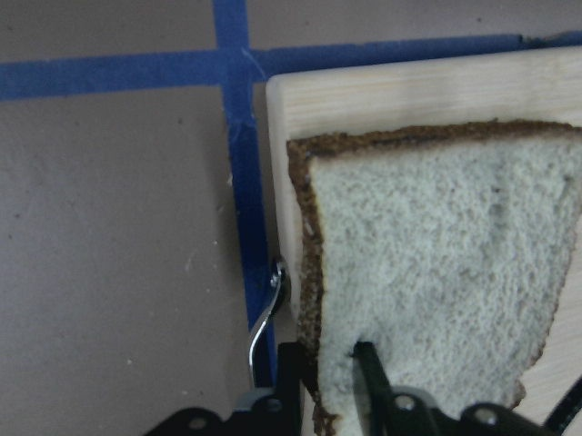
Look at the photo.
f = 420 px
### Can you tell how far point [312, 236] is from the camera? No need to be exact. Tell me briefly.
Looking through the camera, point [312, 236] is about 0.13m away.

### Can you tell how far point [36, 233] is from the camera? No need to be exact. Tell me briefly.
Looking through the camera, point [36, 233] is about 0.13m away.

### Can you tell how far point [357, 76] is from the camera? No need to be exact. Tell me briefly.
Looking through the camera, point [357, 76] is about 0.13m away.

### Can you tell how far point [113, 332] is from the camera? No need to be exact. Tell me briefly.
Looking through the camera, point [113, 332] is about 0.15m away.

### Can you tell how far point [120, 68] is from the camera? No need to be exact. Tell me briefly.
Looking through the camera, point [120, 68] is about 0.12m away.

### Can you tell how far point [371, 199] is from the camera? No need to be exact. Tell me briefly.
Looking through the camera, point [371, 199] is about 0.13m away.

